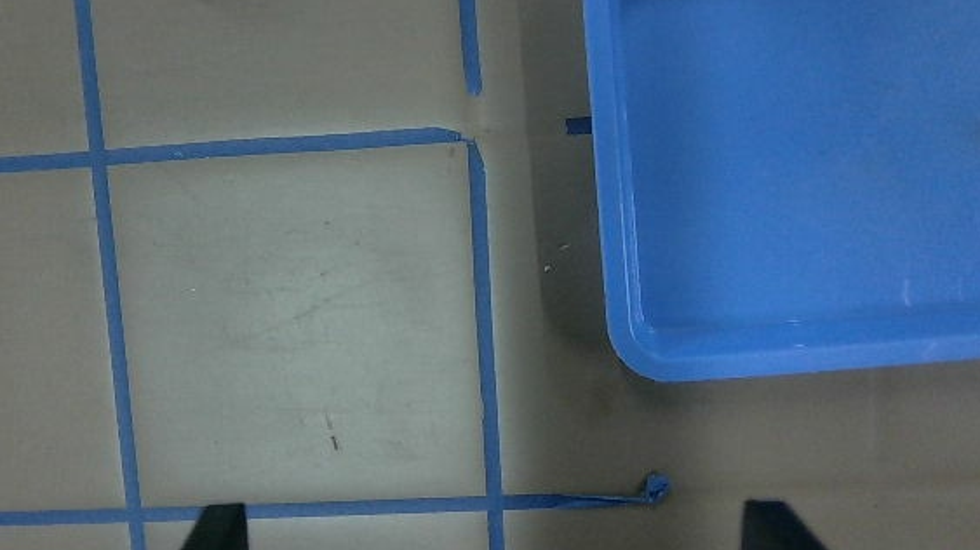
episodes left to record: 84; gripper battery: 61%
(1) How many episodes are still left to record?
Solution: 84 episodes
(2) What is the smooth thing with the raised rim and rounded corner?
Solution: It is a plastic tray or shallow bin.
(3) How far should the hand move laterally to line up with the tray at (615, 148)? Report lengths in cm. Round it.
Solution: right 9 cm
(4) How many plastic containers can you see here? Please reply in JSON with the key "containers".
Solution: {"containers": 1}
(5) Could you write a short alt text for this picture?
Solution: A blue plastic tray sits on a pale surface marked with a grid of blue tape.
